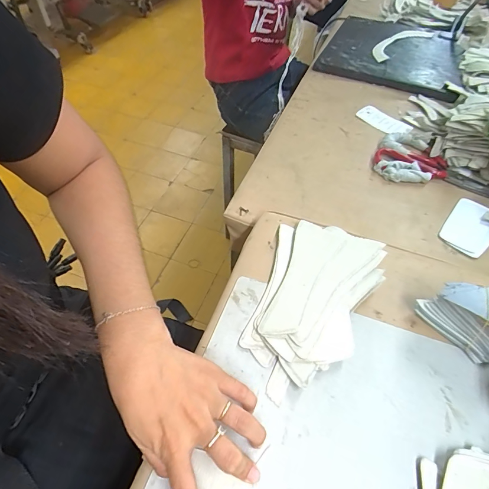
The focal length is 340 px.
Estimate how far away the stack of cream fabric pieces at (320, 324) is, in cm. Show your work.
Endpoints: (340, 229), (277, 405)
Actual span ≈ 20.3 cm
Apparent span = √((340 - 277)² + (405 - 229)²) = 187 px
Distance = focal length · actual span / apparent span = 340 · 20.3 / 187 = 36.9 cm
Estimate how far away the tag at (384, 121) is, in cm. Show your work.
Endpoints: (360, 109), (406, 132)
Actual span ≈ 10.1 cm
Apparent span = √((406 - 360)² + (132 - 109)²) = 51 px
Distance = focal length · actual span / apparent span = 340 · 10.1 / 51 = 67.3 cm
